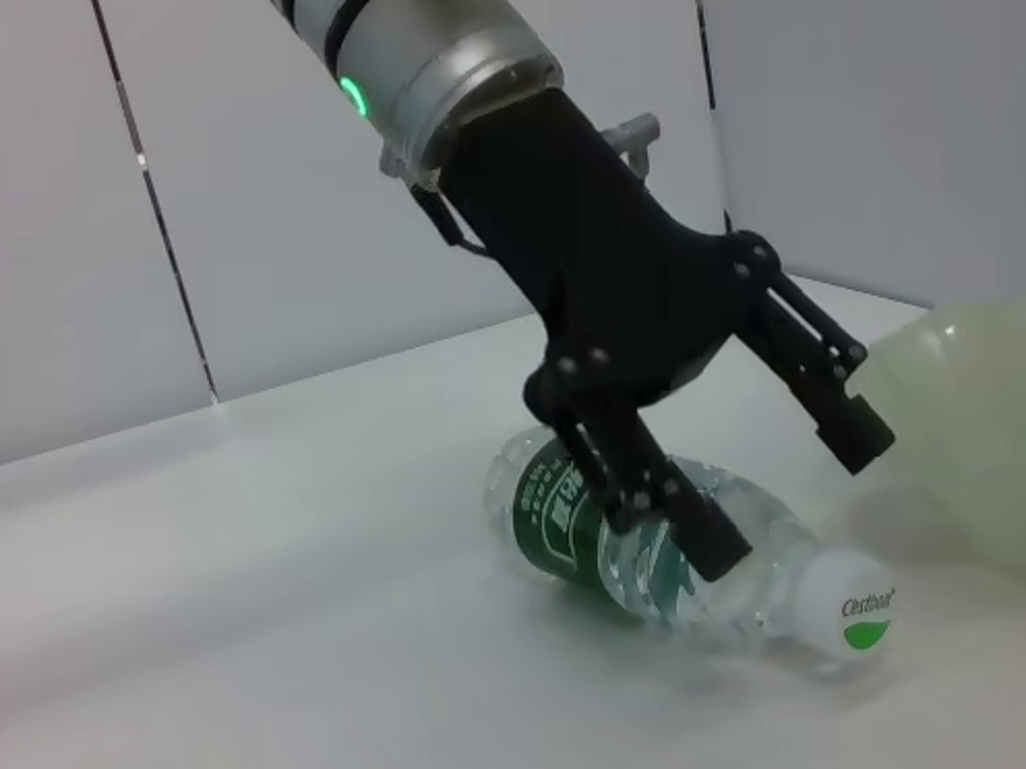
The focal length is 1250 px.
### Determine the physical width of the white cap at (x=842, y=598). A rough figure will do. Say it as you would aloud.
Three centimetres

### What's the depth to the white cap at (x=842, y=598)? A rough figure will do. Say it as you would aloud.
Thirty-eight centimetres

